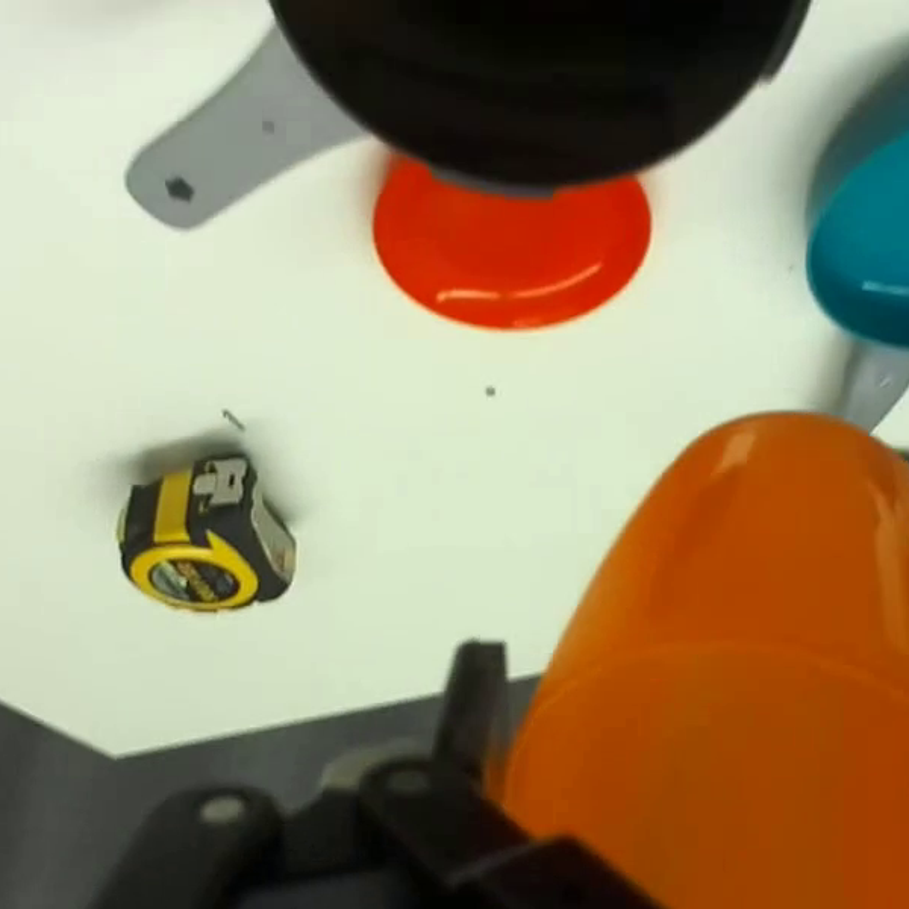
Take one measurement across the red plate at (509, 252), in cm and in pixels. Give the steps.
Physical span ≈ 9.7 cm
Edge pixels: (371, 235), (642, 261)
Apparent span = √((642 − 371)² + (261 − 235)²) = 272 px
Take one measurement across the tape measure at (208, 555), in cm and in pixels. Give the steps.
Physical span ≈ 7.1 cm
Edge pixels: (173, 473), (232, 609)
Apparent span = √((232 − 173)² + (609 − 473)²) = 148 px
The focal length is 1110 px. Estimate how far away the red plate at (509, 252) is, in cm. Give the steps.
Depth = focal length × physical span / apparent span = 1110 × 9.7 / 272 = 39.6 cm
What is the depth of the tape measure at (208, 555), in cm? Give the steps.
Depth = focal length × physical span / apparent span = 1110 × 7.1 / 148 = 53.2 cm
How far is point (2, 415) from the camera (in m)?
0.501
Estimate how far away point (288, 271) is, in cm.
42.1
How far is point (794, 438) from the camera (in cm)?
18.0
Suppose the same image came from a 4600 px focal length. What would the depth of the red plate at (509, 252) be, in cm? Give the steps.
Depth = focal length × physical span / apparent span = 4600 × 9.7 / 272 = 164.0 cm
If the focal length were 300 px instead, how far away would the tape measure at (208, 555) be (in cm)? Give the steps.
Depth = focal length × physical span / apparent span = 300 × 7.1 / 148 = 14.4 cm
